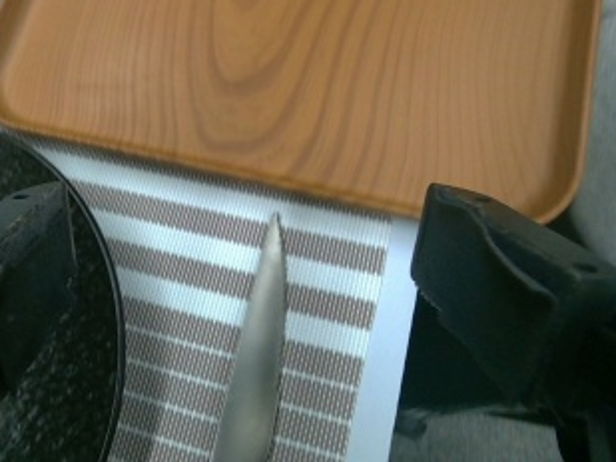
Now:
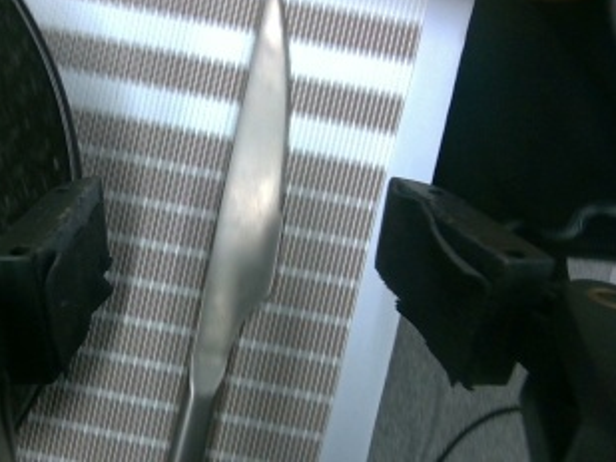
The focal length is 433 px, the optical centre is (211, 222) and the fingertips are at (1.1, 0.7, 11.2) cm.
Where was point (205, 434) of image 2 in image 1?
out of view
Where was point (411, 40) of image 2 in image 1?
[379, 260]
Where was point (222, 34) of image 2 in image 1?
[237, 250]
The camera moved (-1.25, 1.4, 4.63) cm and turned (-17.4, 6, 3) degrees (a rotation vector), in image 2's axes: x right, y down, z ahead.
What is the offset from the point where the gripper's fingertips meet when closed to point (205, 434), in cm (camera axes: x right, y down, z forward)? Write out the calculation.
Match in image 1: out of view, so can't triangulate
Depth ≈ 14.0 cm
Right of the camera = (x - centre x) × depth / focal length = (205 - 211) × 14.0 / 433 = -0.2 cm
Down from the camera = (y - centre y) × depth / focal length = (434 - 222) × 14.0 / 433 = 6.9 cm
From the fingertips = (right, down, depth) - fingertips = (-0.2, 6.9, 14.0) - (1.1, 0.7, 11.2) = (-1.3, 6.2, 2.8) cm
Is that point where the fingertips would close? no
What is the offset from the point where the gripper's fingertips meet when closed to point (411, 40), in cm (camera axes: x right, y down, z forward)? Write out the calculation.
Match in image 1: (379, 260)
Lens distortion: small
Without the rotation = (379, 260) rotated by (17.4, -6, -3) degrees = (330, 120)
Disparity in x = 330 - 411 = -81 px
Pixels from centre = 330 - 211 = 119 px
Depth = (focal length × move right - pixels from centre × move ahead) / disparity = (433 × (-1.25) - 119 × 4.63) / (-81) = (-541.25 - 550.97) / (-81) = -1092.22 / (-81) = 13.5 cm
Right of the camera = (x - centre x) × depth / focal length = (411 - 211) × 13.5 / 433 = 6.2 cm
Down from the camera = (y - centre y) × depth / focal length = (40 - 222) × 13.5 / 433 = -5.7 cm
From the fingertips = (right, down, depth) - fingertips = (6.2, -5.7, 13.5) - (1.1, 0.7, 11.2) = (5.1, -6.4, 2.3) cm
Is that point where the fingertips would close? no
